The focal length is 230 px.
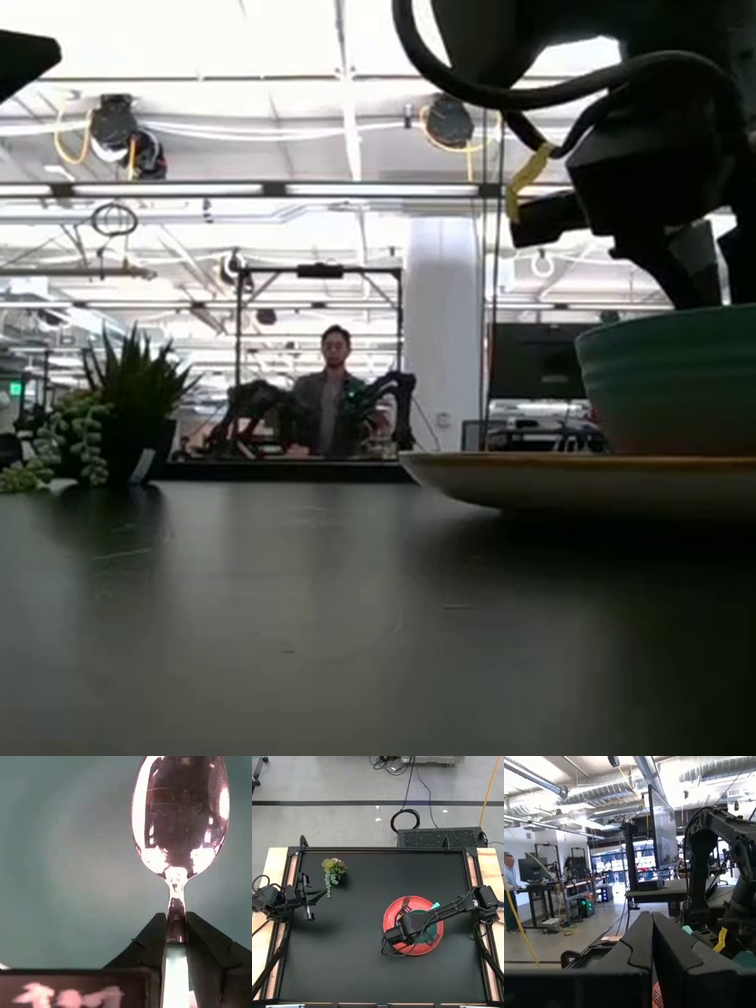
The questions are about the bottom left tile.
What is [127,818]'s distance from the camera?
0.524 feet

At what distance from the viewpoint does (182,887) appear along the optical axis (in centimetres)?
9.9

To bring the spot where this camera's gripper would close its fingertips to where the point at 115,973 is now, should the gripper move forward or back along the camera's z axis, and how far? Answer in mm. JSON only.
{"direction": "back", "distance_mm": 72}

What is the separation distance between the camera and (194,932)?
0.266 ft

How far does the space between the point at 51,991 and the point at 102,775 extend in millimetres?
131

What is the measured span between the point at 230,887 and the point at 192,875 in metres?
0.090

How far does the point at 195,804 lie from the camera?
0.091 m

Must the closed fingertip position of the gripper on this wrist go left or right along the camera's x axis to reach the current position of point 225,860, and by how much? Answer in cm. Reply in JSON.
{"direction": "right", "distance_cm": 5.5}

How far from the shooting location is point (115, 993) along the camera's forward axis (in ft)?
0.118

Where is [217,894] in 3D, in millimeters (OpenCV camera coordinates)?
(74, 10, 176)

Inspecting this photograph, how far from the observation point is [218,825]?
9.2cm

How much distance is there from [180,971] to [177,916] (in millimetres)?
23

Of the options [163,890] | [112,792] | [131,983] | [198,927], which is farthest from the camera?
[163,890]

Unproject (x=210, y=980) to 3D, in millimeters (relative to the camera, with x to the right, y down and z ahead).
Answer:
(26, 30, 66)

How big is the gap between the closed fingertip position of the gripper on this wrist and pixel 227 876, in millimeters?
89

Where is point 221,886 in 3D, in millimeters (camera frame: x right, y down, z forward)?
(77, 4, 174)

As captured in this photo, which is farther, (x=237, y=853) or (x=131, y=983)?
(x=237, y=853)

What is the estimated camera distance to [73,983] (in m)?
0.036

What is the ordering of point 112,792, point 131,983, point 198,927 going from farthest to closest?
point 112,792 → point 198,927 → point 131,983

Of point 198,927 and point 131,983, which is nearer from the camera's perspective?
point 131,983

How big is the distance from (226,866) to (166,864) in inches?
3.70

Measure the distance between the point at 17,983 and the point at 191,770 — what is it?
0.296 feet

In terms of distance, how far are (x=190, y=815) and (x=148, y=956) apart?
60mm

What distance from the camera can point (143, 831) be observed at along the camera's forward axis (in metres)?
0.097

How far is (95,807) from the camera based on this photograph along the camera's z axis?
0.509ft

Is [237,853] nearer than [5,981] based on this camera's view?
No

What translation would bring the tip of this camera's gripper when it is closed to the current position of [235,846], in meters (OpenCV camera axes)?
(0.060, -0.047, 0.056)
